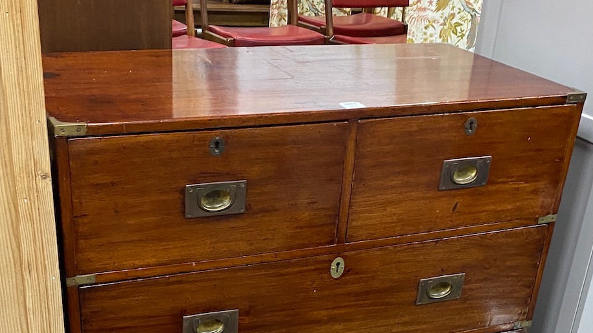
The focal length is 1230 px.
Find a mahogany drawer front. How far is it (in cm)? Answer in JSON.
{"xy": [304, 310], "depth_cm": 226.2}
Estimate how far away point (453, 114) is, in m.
2.188
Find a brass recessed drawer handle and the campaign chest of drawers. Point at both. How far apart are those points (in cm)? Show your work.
Brass recessed drawer handle: at (215, 199), depth: about 208.3 cm
Campaign chest of drawers: at (291, 296), depth: about 223.3 cm
Difference across the image: about 20.6 cm
Depth difference = 223.3 - 208.3 = 15.0 cm
Straight-line distance = sqrt(difference across the image^2 + depth difference^2) = sqrt(20.6^2 + 15.0^2) = 25.5 cm
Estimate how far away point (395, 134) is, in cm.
215.6
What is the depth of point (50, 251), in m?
1.993
